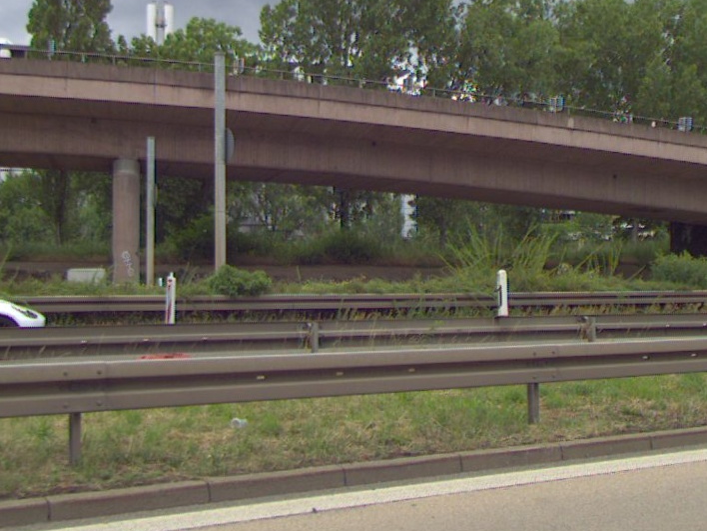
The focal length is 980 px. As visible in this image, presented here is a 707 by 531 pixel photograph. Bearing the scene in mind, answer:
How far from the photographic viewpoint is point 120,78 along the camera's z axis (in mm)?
33939

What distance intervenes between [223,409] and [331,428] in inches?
41.6

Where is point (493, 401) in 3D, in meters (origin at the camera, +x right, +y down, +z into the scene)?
(1.32, 1.24, 9.45)

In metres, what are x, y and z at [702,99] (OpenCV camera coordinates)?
(21.46, -9.84, 61.68)

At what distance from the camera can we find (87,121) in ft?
118

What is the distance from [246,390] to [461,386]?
11.3 feet

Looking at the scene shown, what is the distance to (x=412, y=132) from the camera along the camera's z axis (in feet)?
128

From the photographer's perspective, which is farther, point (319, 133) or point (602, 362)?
point (319, 133)

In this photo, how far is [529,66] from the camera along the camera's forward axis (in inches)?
2225

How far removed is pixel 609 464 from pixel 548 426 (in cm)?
77

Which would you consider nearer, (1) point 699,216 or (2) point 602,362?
(2) point 602,362

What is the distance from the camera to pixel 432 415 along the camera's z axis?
8145mm

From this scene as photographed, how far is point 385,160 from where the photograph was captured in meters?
39.4

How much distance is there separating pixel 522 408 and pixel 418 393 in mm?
1045

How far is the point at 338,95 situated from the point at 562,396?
27.6 metres

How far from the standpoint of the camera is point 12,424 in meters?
6.95

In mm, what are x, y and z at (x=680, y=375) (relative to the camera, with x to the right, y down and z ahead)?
(3552, 1155, 10914)

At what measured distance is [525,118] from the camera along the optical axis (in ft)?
128

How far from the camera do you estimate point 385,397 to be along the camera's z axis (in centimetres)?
889

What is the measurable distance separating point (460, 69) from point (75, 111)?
1176 inches

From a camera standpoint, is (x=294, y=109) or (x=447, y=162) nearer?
(x=294, y=109)

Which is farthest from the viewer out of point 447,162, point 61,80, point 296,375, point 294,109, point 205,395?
point 447,162

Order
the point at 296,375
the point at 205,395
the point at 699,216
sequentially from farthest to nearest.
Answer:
1. the point at 699,216
2. the point at 296,375
3. the point at 205,395
